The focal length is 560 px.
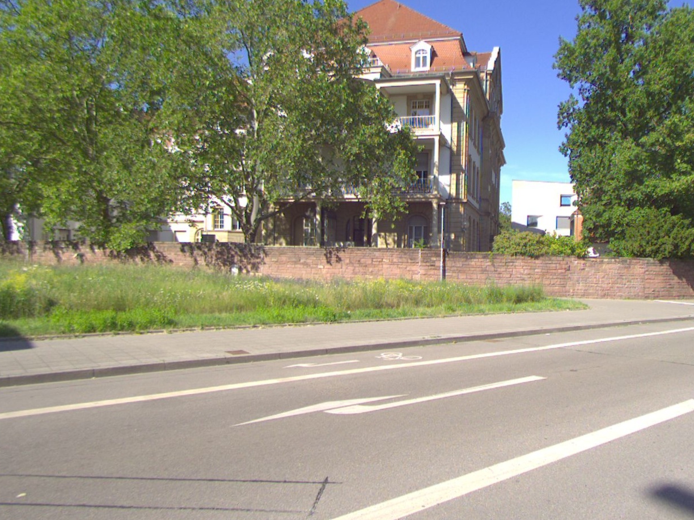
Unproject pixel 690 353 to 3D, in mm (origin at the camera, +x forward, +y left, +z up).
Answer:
(10583, -6754, -1771)

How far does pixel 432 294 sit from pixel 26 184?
35928 mm

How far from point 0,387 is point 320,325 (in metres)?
7.13

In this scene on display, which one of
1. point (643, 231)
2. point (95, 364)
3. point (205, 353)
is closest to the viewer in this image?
point (95, 364)

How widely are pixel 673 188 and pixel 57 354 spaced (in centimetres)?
3210

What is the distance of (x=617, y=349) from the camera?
11.3 m

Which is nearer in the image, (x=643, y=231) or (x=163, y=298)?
(x=163, y=298)

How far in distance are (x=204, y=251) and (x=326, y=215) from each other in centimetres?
1127

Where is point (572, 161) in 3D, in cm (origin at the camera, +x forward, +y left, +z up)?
(3899, -1596, 673)

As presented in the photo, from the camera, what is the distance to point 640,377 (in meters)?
8.06

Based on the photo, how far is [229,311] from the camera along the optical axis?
1419 cm

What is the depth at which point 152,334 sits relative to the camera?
37.0 feet

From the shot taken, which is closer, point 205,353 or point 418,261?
point 205,353

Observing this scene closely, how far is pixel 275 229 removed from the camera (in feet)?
153

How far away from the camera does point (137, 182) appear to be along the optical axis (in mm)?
28819

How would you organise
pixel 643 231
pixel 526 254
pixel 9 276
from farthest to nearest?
pixel 643 231, pixel 526 254, pixel 9 276

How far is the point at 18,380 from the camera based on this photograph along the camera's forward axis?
7.70 metres

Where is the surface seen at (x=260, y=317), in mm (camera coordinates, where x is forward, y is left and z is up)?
(13413, 2010, -1315)

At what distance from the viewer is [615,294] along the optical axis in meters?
30.1

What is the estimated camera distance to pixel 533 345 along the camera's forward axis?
11.9 meters

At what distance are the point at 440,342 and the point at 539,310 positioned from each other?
8.36 meters

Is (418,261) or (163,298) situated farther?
(418,261)

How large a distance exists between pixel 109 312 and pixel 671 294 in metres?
30.8
